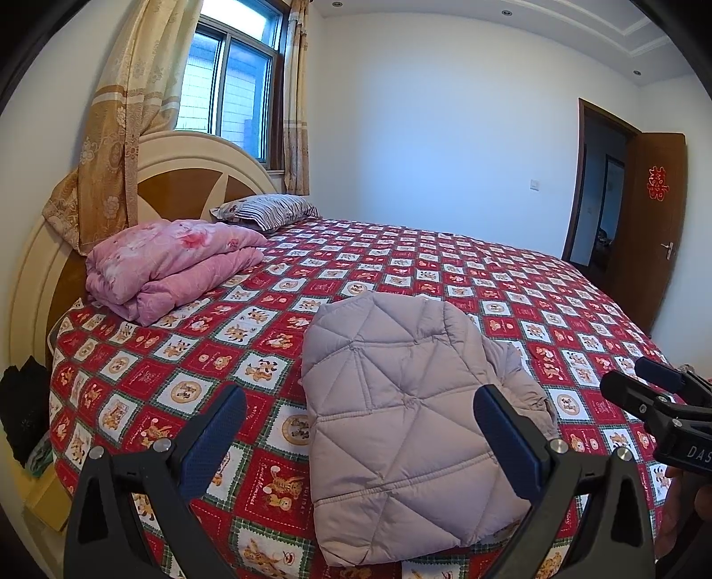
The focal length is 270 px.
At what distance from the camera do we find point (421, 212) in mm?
2201

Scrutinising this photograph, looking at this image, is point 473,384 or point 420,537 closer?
point 420,537

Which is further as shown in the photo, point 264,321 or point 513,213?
point 513,213

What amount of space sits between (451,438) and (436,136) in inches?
91.58

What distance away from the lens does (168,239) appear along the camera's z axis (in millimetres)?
575

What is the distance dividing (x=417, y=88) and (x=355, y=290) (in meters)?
2.094

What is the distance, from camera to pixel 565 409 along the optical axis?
13.73 inches

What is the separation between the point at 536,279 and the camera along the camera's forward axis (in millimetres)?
916

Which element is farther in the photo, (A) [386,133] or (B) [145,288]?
(A) [386,133]

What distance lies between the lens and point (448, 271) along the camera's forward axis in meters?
0.904

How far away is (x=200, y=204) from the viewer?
1.105 m

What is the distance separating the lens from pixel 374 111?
186.0 cm

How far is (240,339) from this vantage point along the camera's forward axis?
0.488m

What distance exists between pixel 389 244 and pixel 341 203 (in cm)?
130.6

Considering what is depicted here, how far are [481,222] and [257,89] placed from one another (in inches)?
83.53

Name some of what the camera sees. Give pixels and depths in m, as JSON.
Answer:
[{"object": "pale grey quilted puffer jacket", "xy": [410, 428], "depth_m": 0.232}, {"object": "folded pink floral quilt", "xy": [174, 263], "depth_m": 0.565}]

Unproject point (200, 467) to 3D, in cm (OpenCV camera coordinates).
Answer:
(-5.0, 5.1, 6.4)

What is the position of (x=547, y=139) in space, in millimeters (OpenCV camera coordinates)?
(1653, -1467, 1636)
